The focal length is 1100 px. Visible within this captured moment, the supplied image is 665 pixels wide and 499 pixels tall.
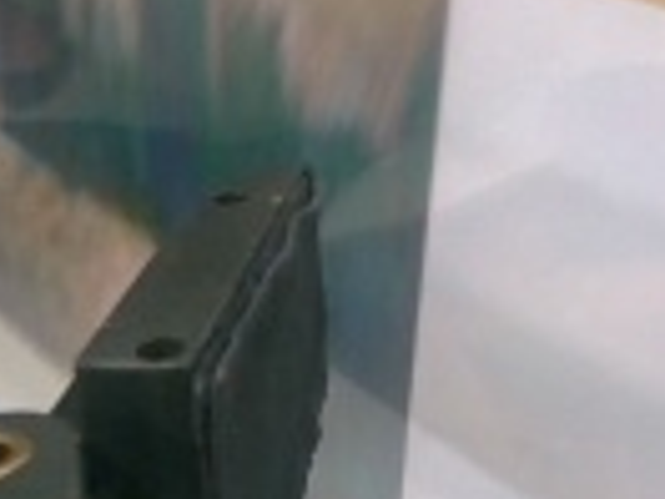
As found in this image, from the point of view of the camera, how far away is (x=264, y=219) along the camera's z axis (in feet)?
0.31

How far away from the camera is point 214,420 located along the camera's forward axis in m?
0.07

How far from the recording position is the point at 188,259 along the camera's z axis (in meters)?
0.09

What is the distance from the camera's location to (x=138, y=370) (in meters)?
0.07

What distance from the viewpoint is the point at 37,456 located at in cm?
7.0

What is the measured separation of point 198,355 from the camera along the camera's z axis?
7.4 cm
